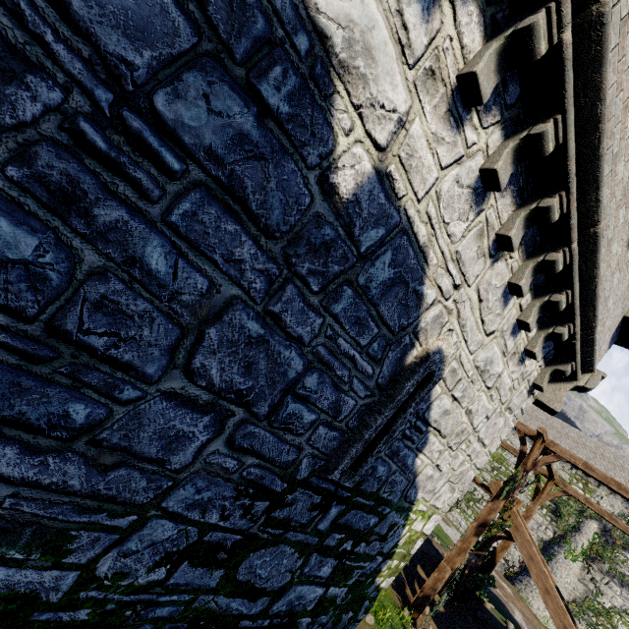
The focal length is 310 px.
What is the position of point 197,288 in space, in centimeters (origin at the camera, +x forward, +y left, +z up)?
(239, 89, 20)

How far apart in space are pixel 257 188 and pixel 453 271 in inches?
109

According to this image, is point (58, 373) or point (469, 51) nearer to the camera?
point (58, 373)

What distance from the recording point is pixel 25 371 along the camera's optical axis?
2018 millimetres

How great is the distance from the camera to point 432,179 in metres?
3.23

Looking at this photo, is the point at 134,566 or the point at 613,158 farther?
the point at 613,158

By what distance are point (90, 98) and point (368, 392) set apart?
12.0 feet

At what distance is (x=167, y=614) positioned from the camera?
356 cm

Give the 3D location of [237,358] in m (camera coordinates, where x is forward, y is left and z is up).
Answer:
(2.80, 0.69, -0.39)

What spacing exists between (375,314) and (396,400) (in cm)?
136

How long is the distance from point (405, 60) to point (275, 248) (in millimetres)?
1881

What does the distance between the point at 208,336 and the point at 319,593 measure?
5408mm

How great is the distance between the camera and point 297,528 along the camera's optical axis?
428cm

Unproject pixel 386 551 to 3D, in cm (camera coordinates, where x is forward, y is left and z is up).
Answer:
(620, -142, -468)

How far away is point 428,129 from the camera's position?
2.97 m

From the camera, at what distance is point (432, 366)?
4.31m

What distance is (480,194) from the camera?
370 cm

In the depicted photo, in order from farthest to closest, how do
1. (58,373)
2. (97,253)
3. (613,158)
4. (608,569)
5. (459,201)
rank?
(608,569), (613,158), (459,201), (58,373), (97,253)

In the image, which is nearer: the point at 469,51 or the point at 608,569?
the point at 469,51

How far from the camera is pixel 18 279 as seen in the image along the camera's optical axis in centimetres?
184

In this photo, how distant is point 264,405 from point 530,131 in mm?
4075

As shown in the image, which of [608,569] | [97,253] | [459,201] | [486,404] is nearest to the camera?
[97,253]

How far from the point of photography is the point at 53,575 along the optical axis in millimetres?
2648
